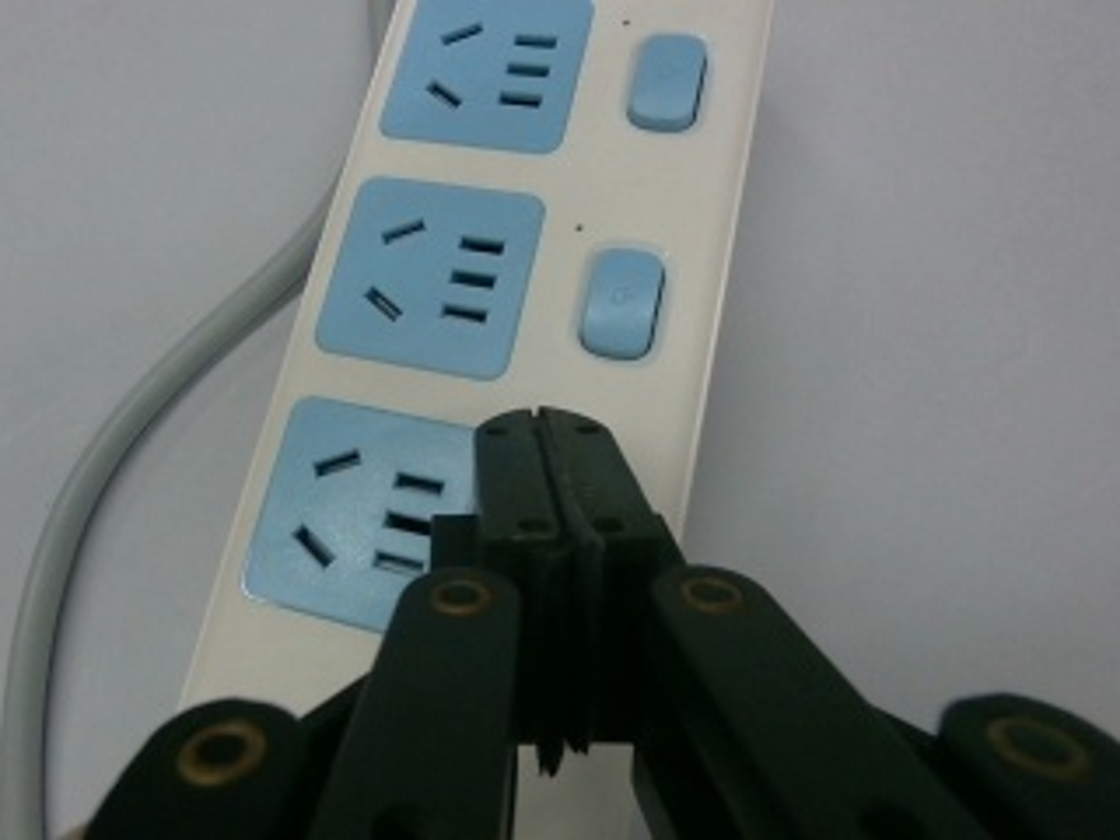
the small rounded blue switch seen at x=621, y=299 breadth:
0.4 inches
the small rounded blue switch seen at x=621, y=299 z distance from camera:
4.8 inches
